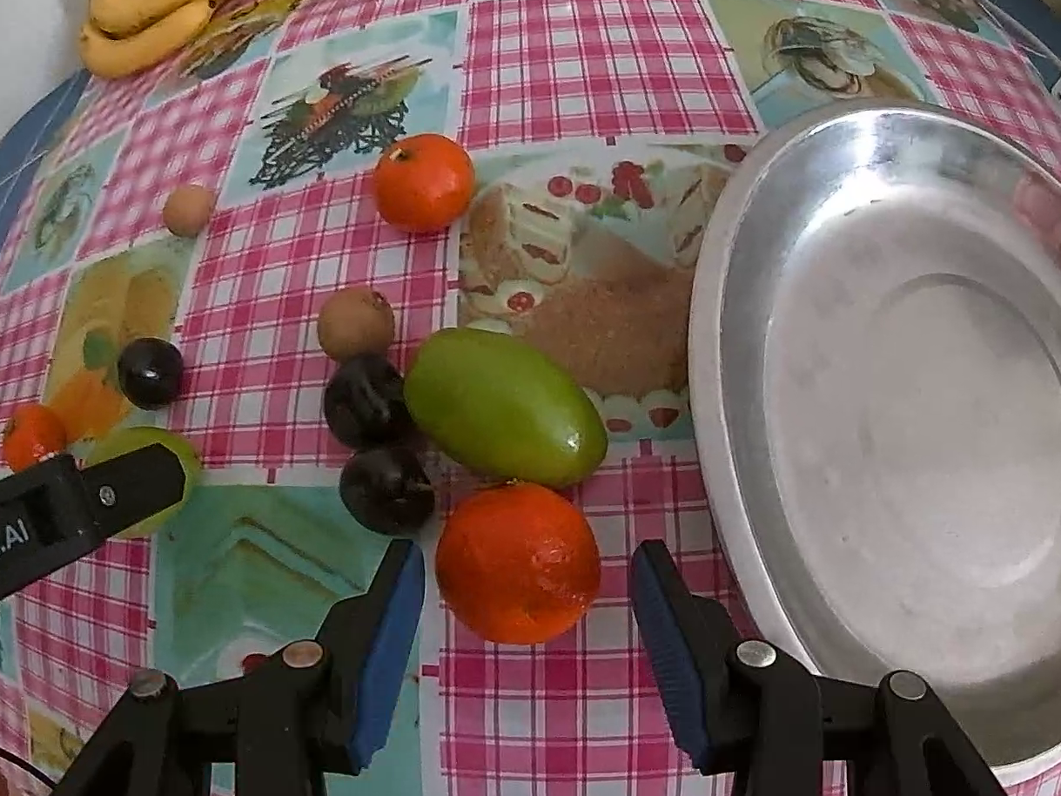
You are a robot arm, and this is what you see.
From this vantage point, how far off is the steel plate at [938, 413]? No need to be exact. 14 centimetres.
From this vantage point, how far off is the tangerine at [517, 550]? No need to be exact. 11 centimetres.
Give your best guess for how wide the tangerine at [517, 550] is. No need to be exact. 4 centimetres.
